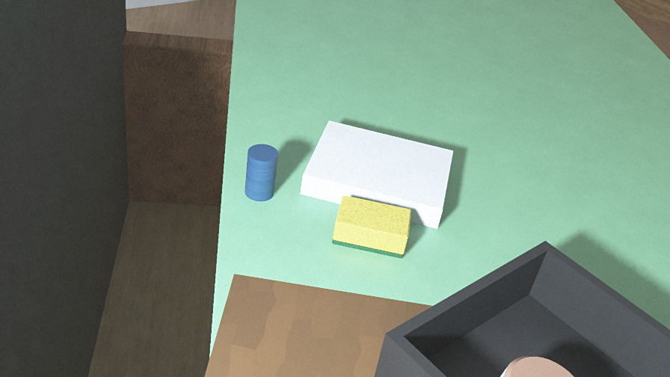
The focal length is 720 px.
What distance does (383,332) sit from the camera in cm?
80.0

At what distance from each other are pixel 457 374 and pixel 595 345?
17.9 cm

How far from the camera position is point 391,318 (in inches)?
32.24

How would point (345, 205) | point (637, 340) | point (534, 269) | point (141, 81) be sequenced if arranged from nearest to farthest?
1. point (637, 340)
2. point (534, 269)
3. point (345, 205)
4. point (141, 81)

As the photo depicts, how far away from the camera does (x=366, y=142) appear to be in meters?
1.04

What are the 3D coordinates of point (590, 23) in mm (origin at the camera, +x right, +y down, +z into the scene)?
(570, -368, 1619)

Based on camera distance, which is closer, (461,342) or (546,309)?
(461,342)

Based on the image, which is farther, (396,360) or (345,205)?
(345,205)

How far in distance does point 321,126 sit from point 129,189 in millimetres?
1130

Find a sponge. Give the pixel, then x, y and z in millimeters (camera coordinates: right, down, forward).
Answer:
[372,227], at (45, 47, 887)

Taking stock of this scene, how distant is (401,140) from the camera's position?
3.476ft

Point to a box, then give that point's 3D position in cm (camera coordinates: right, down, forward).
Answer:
(379,171), at (6.1, -2.3, 98.8)

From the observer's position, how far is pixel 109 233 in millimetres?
1800

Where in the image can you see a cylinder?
(261, 172)

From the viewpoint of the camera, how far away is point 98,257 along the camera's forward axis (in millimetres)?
1662

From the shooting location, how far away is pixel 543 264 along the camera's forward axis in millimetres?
846

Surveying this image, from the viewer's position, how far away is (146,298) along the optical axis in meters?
1.83

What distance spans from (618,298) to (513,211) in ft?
0.82

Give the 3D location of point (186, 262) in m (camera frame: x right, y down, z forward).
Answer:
(-0.400, 0.198, 1.953)

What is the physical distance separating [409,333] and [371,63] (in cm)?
71.1
